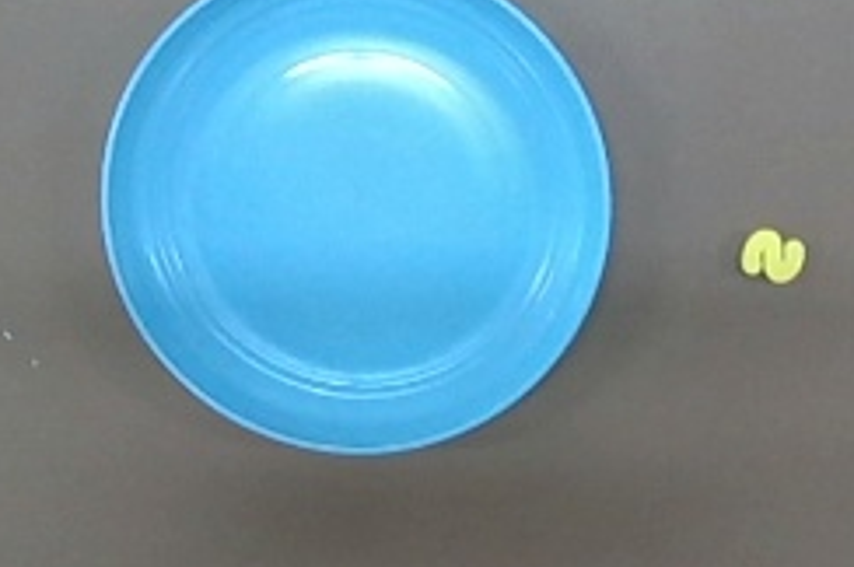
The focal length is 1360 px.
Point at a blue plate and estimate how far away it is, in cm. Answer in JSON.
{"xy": [362, 204], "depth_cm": 54.7}
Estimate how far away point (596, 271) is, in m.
0.532
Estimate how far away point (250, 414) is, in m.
0.546
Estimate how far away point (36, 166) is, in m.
0.550
